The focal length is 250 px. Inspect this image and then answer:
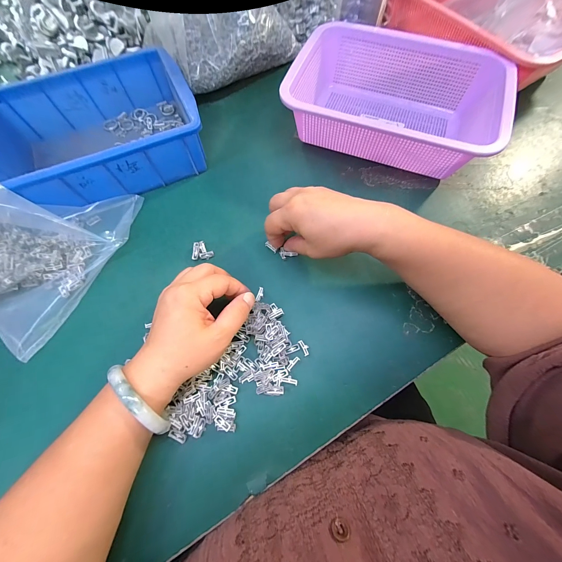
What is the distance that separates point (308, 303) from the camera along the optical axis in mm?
280

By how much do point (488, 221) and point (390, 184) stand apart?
0.129m

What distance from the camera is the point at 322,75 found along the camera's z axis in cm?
38.1

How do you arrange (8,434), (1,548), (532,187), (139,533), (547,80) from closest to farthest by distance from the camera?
1. (1,548)
2. (139,533)
3. (8,434)
4. (532,187)
5. (547,80)

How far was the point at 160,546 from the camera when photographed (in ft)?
0.667

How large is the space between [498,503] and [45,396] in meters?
0.376

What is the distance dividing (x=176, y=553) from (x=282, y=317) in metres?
0.213

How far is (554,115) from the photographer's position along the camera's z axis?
0.375 m

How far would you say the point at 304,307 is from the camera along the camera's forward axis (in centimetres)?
27.8

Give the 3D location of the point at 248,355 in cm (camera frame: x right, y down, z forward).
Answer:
(-3.3, 7.7, 25.7)

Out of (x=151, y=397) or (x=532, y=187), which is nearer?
(x=151, y=397)

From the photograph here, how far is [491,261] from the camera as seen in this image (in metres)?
0.207

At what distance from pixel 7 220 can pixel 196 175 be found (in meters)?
0.214

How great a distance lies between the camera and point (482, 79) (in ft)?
1.090

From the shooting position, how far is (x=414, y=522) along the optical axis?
163mm

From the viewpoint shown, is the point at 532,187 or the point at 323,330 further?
the point at 532,187

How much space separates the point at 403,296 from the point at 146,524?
32.1cm

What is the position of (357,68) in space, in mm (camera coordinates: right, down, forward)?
(118, -327, 386)

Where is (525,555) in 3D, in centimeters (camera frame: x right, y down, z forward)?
(13.0, 14.6, 13.3)

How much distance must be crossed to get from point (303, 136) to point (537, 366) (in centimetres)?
35.3

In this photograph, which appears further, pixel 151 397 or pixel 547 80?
pixel 547 80

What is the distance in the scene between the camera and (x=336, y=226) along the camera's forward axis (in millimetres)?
218

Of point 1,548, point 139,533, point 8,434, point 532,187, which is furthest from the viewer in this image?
point 532,187
